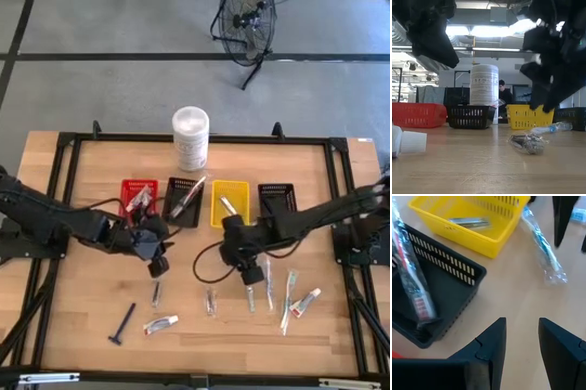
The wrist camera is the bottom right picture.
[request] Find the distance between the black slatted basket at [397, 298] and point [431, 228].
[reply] About 4.9 inches, straight-line.
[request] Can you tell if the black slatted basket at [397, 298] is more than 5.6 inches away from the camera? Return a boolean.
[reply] True
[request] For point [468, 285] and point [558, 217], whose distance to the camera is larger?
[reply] Point [468, 285] sits farther back.
